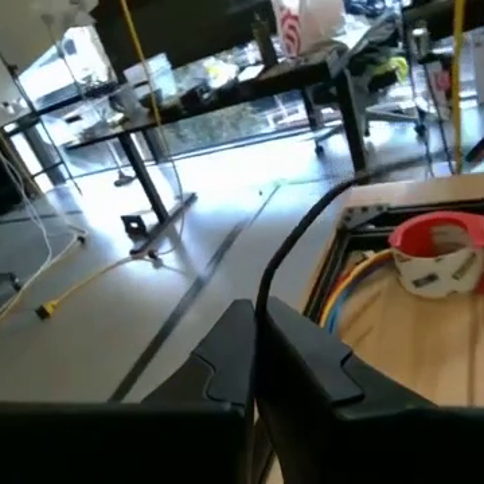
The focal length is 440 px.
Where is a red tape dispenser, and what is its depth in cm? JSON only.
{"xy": [463, 253], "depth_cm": 42.5}
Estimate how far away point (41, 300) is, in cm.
277.9
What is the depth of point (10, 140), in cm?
422.3
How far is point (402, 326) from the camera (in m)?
0.443
